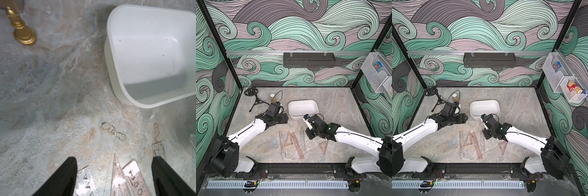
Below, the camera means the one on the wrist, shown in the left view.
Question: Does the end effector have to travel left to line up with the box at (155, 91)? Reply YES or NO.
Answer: NO.

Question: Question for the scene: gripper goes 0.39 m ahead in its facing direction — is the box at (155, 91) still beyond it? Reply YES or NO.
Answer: NO.

